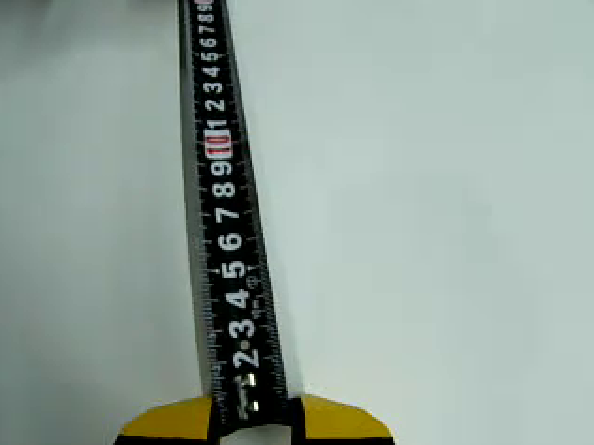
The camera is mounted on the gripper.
> Would you say the point at x=198, y=40 or the point at x=160, y=370 is farther from the camera?
The point at x=198, y=40 is deeper.
> Is it more than 30 centimetres from the camera to the point at x=0, y=265? Return a boolean.
False
> Using depth, how far is the point at x=96, y=306 from the point at x=160, y=370? Round it.
Somewhere around 3 centimetres.
